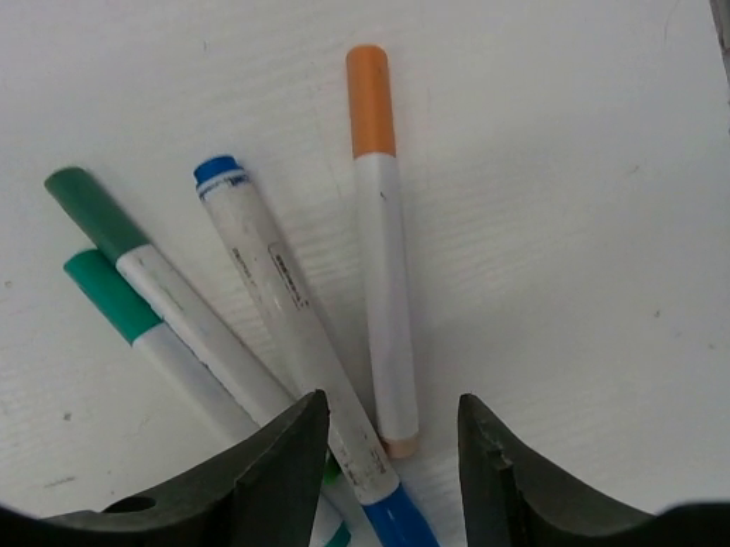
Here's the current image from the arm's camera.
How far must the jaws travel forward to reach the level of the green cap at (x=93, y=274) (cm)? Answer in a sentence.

Measured along the approach axis, the fingertips are short of the green cap at (x=93, y=274) by 3.8 centimeters.

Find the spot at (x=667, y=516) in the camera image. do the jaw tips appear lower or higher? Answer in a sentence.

In the camera image, the jaw tips appear higher than the spot at (x=667, y=516).

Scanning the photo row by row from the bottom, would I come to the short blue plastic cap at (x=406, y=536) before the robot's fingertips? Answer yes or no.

Yes.

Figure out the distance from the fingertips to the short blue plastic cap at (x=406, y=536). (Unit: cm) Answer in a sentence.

The short blue plastic cap at (x=406, y=536) is located 5.1 centimeters from the end effector's fingertips.

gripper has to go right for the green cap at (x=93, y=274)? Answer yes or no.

no

